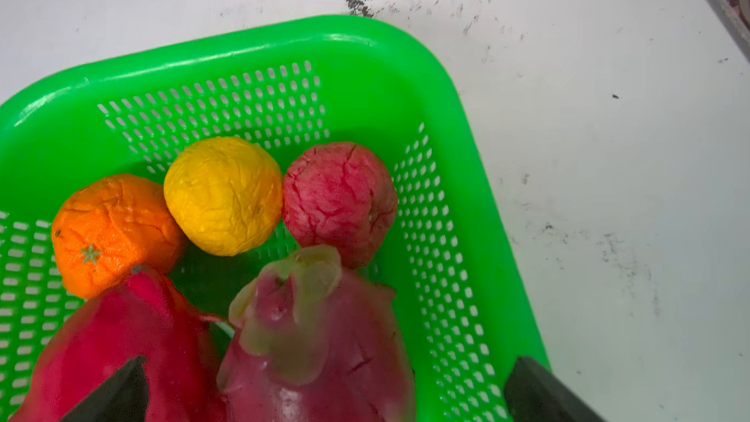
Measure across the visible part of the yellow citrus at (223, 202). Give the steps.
Actual size ≈ 6.5 cm
Endpoints: (223, 137), (223, 255)
Size in pixels = 255 - 137 = 118 px
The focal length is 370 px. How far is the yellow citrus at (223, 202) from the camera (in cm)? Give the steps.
Depth = focal length * actual size / size in pixels = 370 * 6.5 / 118 = 20.4 cm
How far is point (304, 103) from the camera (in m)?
0.238
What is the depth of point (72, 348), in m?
0.158
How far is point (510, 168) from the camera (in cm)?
26.7
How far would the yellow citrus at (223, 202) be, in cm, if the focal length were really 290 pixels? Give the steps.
Depth = focal length * actual size / size in pixels = 290 * 6.5 / 118 = 16.0 cm
